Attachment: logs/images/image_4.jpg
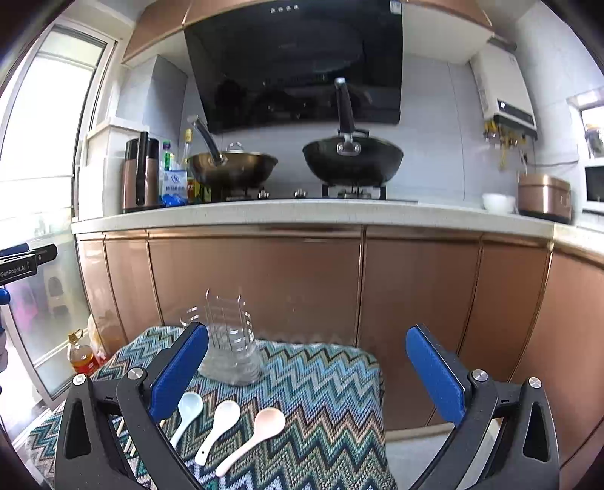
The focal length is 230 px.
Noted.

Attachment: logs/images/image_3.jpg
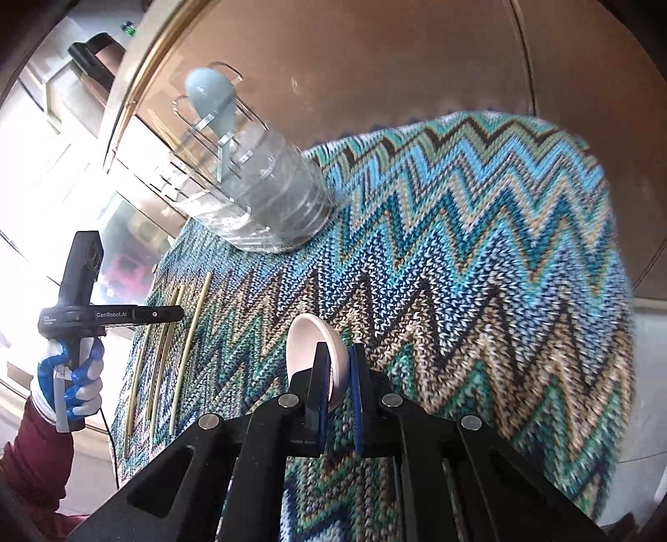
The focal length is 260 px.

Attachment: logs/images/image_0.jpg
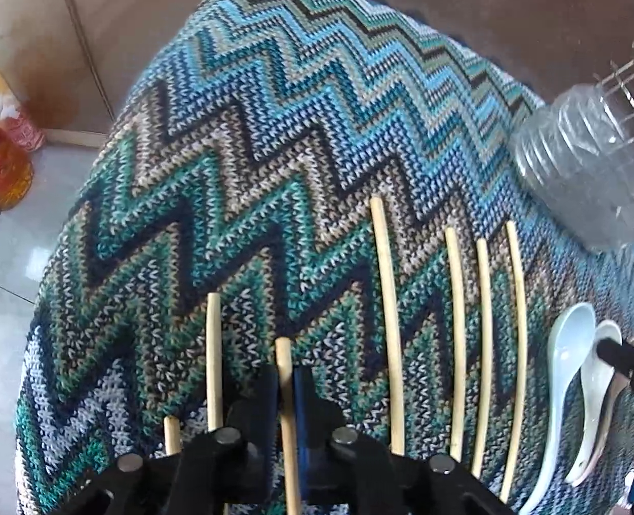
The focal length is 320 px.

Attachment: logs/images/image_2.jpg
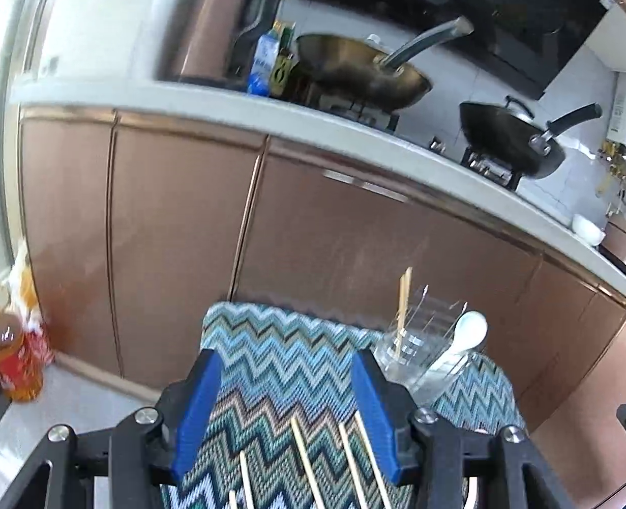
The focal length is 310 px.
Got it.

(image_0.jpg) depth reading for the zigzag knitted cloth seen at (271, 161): 14.2 cm.
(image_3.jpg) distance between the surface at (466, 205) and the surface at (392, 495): 17.6 cm.
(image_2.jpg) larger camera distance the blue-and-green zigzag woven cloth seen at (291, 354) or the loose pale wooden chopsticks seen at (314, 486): The blue-and-green zigzag woven cloth.
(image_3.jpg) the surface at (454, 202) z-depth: 15.3 cm.
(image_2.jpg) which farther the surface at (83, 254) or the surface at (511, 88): The surface at (511, 88).
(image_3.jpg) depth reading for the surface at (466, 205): 14.7 cm.
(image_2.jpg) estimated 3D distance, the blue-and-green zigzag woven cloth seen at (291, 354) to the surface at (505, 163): 69.0 cm.
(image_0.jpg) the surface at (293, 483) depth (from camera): 10.7 cm.
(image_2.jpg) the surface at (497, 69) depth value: 80.2 cm.
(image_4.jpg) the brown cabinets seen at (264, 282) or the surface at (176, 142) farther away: The surface at (176, 142).
